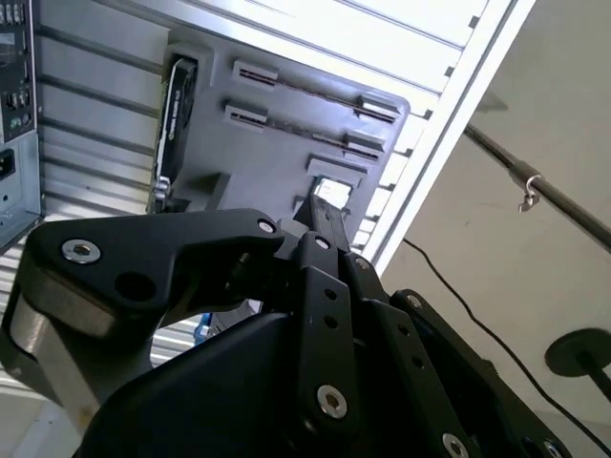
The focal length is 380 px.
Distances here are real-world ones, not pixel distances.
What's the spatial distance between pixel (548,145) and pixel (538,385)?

128.8 cm

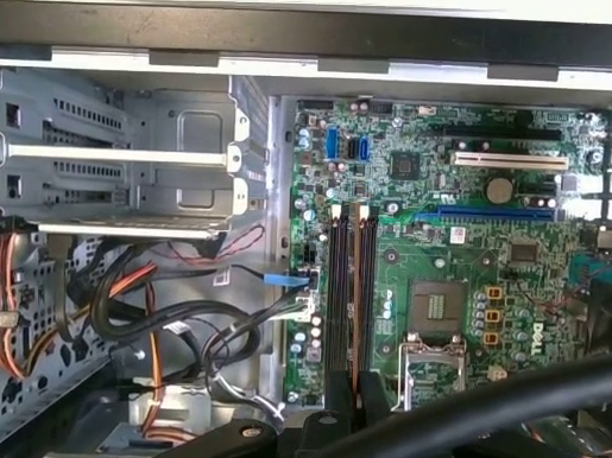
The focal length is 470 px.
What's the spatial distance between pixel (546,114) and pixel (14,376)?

40.5 cm

